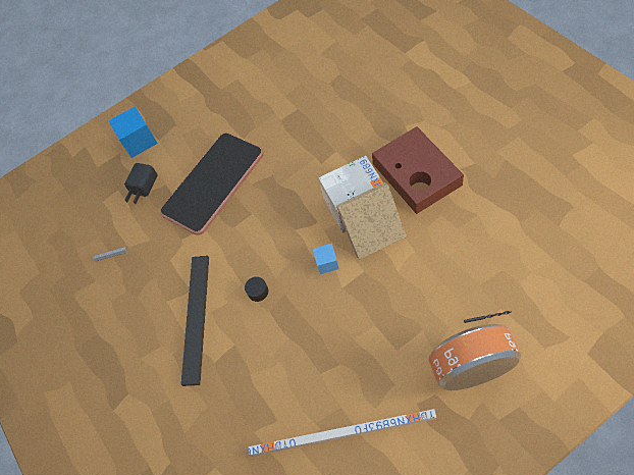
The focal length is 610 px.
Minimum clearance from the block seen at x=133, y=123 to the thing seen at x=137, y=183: 1.3 in
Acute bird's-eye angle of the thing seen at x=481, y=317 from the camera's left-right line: 9°
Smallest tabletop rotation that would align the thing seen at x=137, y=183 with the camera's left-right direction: 73°
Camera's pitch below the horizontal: 60°
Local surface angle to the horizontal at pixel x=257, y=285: 0°
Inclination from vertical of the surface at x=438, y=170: 90°
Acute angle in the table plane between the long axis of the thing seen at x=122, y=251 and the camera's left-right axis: 14°
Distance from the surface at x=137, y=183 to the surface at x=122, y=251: 3.6 in
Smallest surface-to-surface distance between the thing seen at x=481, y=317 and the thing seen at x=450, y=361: 1.3 in
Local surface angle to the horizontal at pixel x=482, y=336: 10°
